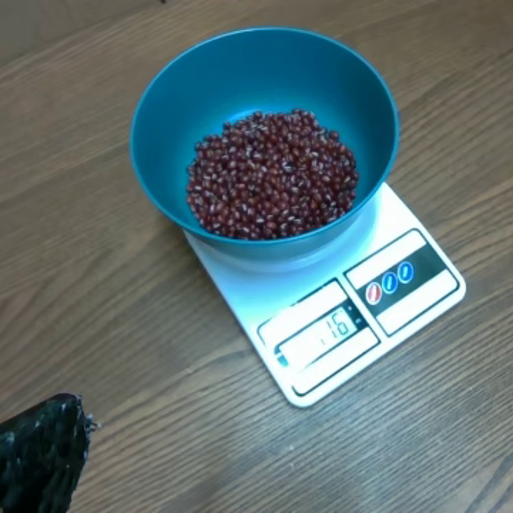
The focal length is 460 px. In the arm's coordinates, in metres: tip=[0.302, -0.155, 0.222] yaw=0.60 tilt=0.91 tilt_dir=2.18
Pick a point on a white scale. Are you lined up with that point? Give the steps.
White scale: pixel (331, 305)
Going straight down, the gripper lands at: (312, 463)
Gap right in the image: about 0.014 m
Gap up in the image: about 0.102 m
Image right, in the arm's axes = (cos(yaw), sin(yaw)) = (cos(0.60), sin(0.60)) = (0.825, 0.565)
Image up, in the arm's axes = (-sin(yaw), cos(yaw)) = (-0.565, 0.825)
Move = gap right * image right + gap up * image up = 0.014 * (0.825, 0.565) + 0.102 * (-0.565, 0.825) = (-0.046, 0.092) m
Target = tip + move = (0.302, -0.155) + (-0.046, 0.092) = (0.256, -0.063) m
Length of the move = sqrt((-0.046)^2 + 0.092^2) = 0.103 m
Lined up (within 0.02 m)? 0.103 >= 0.02, so no
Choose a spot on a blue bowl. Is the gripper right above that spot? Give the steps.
Blue bowl: pixel (268, 69)
Going straight down, the gripper lands at: (312, 463)
Gap right in the image: about -0.033 m
Gap up in the image: about 0.266 m
Image right, in the arm's axes = (cos(yaw), sin(yaw)) = (cos(0.60), sin(0.60)) = (0.825, 0.565)
Image up, in the arm's axes = (-sin(yaw), cos(yaw)) = (-0.565, 0.825)
Move = gap right * image right + gap up * image up = -0.033 * (0.825, 0.565) + 0.266 * (-0.565, 0.825) = (-0.178, 0.201) m
Target = tip + move = (0.302, -0.155) + (-0.178, 0.201) = (0.124, 0.046) m
Length of the move = sqrt((-0.178)^2 + 0.201^2) = 0.268 m
Lined up (within 0.02 m)? 0.268 >= 0.02, so no
